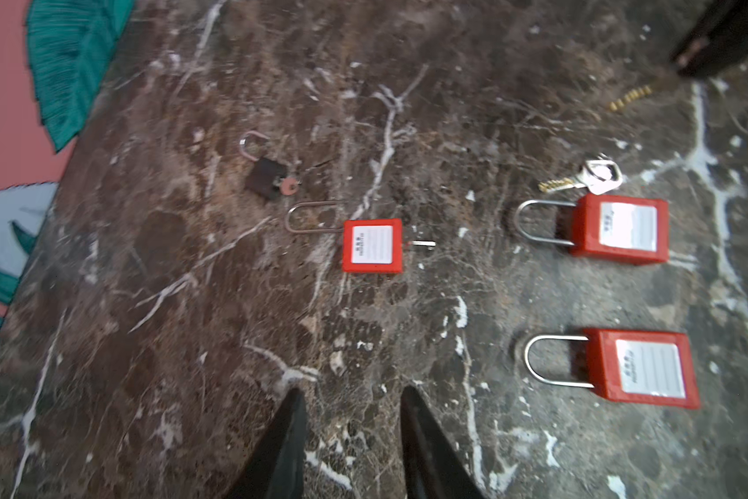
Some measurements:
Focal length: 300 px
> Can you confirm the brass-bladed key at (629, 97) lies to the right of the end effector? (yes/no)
Yes.
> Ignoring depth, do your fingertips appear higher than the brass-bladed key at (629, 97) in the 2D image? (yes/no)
No.
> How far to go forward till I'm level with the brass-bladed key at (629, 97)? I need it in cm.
Around 18.1 centimetres.
